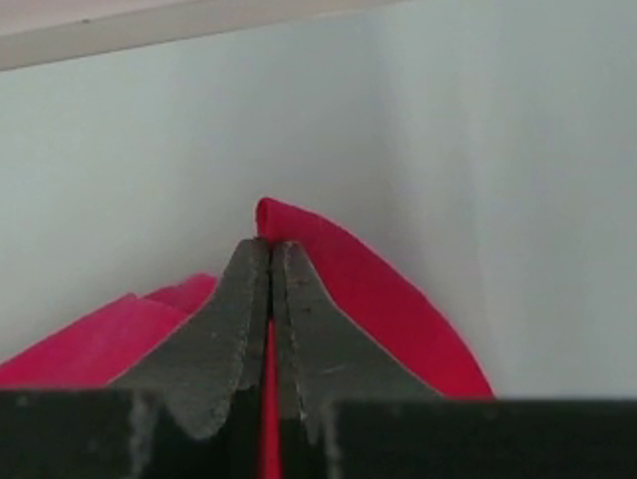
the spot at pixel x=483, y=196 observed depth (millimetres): 321
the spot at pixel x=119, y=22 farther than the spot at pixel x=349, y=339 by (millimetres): 295
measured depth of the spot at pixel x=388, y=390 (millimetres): 81
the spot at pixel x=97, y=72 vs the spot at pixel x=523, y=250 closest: spot at pixel x=523, y=250
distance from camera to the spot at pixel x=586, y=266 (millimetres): 307
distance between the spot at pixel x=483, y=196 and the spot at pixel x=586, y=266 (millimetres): 48
